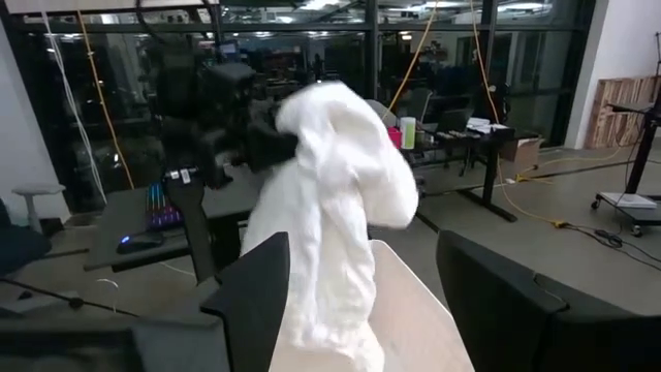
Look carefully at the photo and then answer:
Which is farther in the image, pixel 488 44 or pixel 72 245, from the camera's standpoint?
pixel 488 44

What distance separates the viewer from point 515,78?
4459mm

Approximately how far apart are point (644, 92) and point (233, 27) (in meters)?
5.522

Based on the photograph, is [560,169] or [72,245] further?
[560,169]

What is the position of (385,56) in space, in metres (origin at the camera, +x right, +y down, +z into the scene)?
(0.544, -1.449, 3.694)

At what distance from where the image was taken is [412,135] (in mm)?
2498

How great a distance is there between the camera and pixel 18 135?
109.08 inches

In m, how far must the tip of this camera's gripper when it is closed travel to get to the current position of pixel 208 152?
0.273

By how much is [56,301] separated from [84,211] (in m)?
1.571

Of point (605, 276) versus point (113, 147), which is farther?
point (113, 147)

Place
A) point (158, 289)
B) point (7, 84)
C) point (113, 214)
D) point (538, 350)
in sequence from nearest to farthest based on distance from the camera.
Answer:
point (538, 350)
point (113, 214)
point (158, 289)
point (7, 84)

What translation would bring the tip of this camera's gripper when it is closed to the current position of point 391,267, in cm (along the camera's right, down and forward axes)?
(10.5, 14.8, 59.1)

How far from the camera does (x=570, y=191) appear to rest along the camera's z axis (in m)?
3.738

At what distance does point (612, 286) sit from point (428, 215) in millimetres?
1538

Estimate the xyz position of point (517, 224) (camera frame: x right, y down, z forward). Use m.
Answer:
(1.691, 0.348, 3.105)

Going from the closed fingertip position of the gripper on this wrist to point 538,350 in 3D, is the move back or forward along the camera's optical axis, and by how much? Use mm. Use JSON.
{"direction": "back", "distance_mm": 48}

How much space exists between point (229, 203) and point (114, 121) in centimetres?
294.0

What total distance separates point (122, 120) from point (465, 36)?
386.7cm

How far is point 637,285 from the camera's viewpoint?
7.316ft

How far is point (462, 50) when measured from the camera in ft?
13.022

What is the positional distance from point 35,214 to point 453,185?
3.763 m

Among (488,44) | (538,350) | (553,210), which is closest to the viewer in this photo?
(538,350)

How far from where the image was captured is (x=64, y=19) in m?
2.935

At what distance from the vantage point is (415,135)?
8.418 ft

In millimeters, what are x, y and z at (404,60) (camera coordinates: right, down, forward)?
(770, -1441, 3791)

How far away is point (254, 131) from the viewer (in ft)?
1.189

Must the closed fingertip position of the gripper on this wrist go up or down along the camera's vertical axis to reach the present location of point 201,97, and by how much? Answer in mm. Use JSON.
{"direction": "up", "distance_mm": 125}
